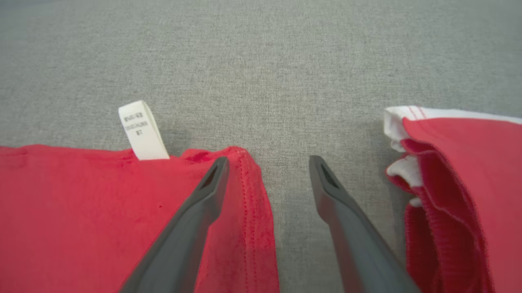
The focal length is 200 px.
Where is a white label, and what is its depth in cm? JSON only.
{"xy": [140, 130], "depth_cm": 10.5}
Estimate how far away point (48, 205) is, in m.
0.117
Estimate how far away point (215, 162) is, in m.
0.100
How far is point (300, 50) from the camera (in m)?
0.161
